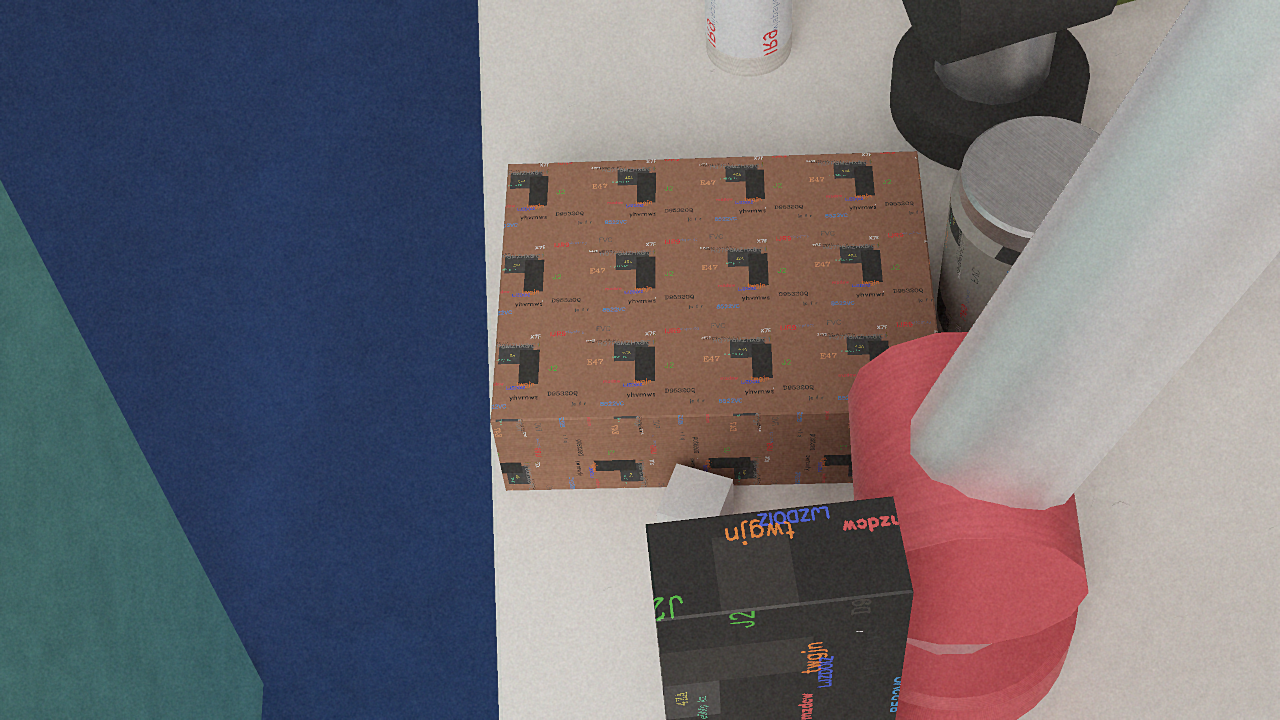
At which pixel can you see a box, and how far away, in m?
(700,314), 0.846 m

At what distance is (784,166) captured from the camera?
0.898m

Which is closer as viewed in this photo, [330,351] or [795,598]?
[795,598]

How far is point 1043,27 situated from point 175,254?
1.523 meters

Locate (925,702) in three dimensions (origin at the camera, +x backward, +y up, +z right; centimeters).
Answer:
(-75.6, -14.6, 12.1)

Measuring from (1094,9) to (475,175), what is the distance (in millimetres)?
1425

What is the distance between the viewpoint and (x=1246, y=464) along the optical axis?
33.58 inches

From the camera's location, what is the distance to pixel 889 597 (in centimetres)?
60.1

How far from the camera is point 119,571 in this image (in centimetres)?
140.1

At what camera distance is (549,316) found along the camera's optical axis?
85.0cm

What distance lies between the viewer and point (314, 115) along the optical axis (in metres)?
2.333

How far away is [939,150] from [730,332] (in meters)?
0.199

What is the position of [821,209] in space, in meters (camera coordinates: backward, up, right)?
(-0.880, 0.074, 0.090)

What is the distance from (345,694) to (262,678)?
9.2cm

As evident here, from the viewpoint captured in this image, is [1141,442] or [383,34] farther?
[383,34]

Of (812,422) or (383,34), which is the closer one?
(812,422)

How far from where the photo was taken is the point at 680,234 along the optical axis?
87.5 centimetres

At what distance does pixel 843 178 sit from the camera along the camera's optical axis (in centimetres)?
89.1
